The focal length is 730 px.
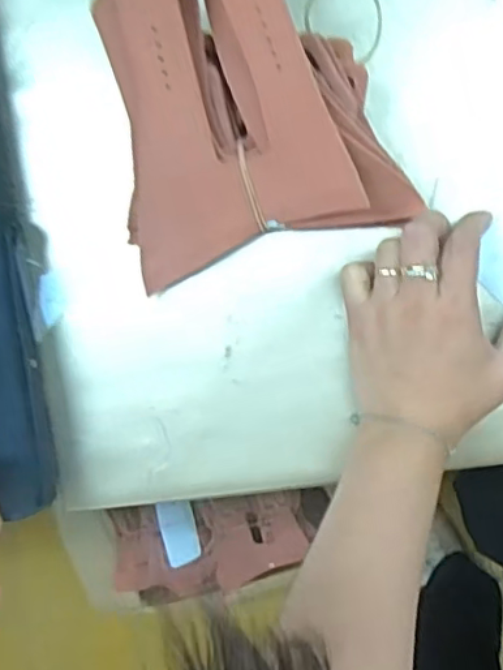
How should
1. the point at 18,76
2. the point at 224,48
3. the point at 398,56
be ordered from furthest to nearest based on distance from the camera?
the point at 18,76 > the point at 398,56 > the point at 224,48

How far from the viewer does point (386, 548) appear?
33.4 cm

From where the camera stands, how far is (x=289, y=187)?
41.0 cm

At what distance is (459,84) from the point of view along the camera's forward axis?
1.394 ft

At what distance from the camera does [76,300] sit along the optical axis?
478 millimetres

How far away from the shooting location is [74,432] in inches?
18.81

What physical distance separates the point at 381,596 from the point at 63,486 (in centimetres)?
24.4

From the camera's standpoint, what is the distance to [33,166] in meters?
0.475

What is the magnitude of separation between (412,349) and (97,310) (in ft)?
0.665

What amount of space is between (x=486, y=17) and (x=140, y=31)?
201 millimetres

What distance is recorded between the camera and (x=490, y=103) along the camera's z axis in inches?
16.67

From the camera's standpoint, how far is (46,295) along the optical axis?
0.478m

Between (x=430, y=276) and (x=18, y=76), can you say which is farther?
(x=18, y=76)

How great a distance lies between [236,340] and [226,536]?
0.653 meters

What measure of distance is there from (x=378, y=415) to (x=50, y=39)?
1.010 ft

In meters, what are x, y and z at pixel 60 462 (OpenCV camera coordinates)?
(-0.122, 0.081, 0.479)

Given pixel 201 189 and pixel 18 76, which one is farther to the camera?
pixel 18 76

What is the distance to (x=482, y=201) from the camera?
42.8 centimetres

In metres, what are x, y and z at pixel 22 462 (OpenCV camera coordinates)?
(-0.136, 0.076, 0.447)

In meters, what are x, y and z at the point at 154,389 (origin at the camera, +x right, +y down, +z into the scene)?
(-0.061, 0.034, 0.465)

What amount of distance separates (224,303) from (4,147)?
0.556 ft

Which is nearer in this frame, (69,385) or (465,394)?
(465,394)

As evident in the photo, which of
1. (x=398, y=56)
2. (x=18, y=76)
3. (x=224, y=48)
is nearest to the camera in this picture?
(x=224, y=48)
